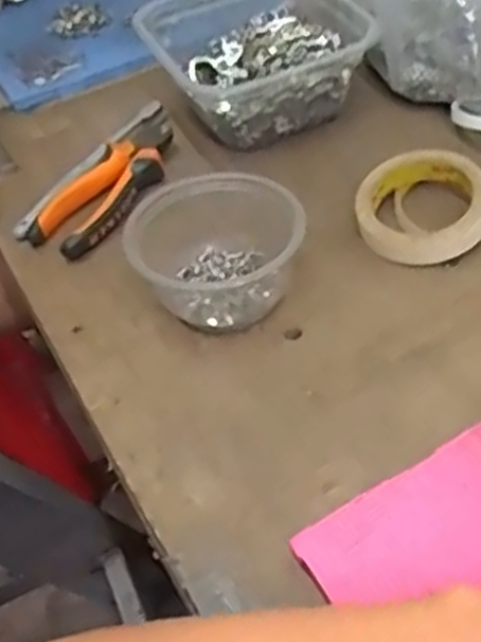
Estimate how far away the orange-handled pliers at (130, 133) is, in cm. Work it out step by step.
Opposite edges: (16, 240), (167, 112)
True span parallel to the image plane ≈ 15.9 cm
Span in pixels = √((167 − 16)² + (240 − 112)²) = 198 px
Focal length ≈ 800 px
Distance = focal length × true span / span in pixels = 800 × 15.9 / 198 = 64.2 cm
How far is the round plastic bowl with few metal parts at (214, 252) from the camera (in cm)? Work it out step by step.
Opposite edges: (122, 236), (305, 236)
True span parallel to the image plane ≈ 12.7 cm
Span in pixels = 305 − 122 = 183 px
Distance = focal length × true span / span in pixels = 800 × 12.7 / 183 = 55.5 cm
